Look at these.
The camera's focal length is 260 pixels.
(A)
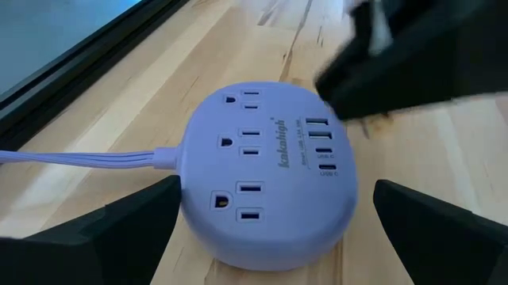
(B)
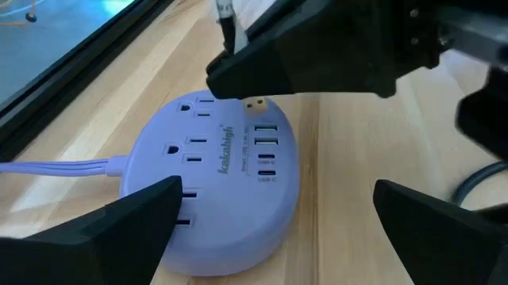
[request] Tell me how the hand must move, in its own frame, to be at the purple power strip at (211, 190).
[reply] Left 3.0 cm, down 0.2 cm, forward 0.3 cm.
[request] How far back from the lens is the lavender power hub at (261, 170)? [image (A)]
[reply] 11.5 cm.
